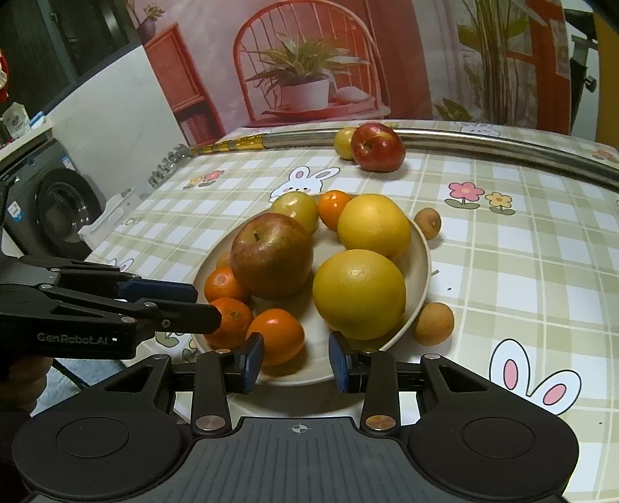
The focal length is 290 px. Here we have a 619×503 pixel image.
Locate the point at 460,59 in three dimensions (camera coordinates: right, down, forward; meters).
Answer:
(0.389, -0.506, 0.470)

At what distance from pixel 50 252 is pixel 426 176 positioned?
1444 millimetres

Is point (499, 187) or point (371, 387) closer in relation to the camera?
point (371, 387)

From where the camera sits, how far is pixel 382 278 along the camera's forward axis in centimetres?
16.6

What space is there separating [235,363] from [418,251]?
176mm

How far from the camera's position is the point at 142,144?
1292 mm

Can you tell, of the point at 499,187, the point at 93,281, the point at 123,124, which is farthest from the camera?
the point at 123,124

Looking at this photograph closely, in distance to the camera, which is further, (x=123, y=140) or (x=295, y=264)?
(x=123, y=140)

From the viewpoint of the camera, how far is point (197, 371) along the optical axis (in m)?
0.081

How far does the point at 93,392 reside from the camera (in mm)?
58

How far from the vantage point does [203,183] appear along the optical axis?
50.8cm

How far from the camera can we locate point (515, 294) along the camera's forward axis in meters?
0.184

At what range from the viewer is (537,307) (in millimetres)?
169

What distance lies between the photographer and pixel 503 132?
1.193 ft

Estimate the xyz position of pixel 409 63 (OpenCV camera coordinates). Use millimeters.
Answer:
(276, -512, 541)

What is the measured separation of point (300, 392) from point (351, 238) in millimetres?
119

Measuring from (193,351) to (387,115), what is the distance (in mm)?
744

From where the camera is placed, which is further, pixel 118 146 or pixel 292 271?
pixel 118 146

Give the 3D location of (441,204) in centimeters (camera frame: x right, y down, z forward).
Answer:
(15.4, -7.2, 27.9)

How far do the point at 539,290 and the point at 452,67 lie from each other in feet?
2.056

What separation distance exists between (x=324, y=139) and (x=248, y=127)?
1.774ft

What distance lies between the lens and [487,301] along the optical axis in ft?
0.621

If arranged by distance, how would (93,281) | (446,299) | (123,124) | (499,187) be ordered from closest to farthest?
(93,281)
(446,299)
(499,187)
(123,124)
